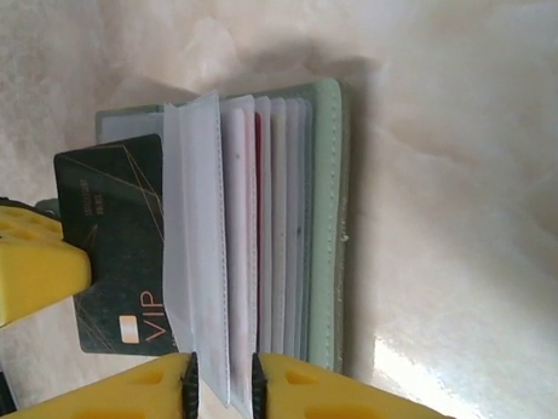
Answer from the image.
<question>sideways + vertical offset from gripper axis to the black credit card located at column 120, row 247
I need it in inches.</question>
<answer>Shift 1.6 in to the left and 1.1 in down.</answer>
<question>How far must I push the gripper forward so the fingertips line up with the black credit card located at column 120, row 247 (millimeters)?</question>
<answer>92 mm from the fingertips.</answer>
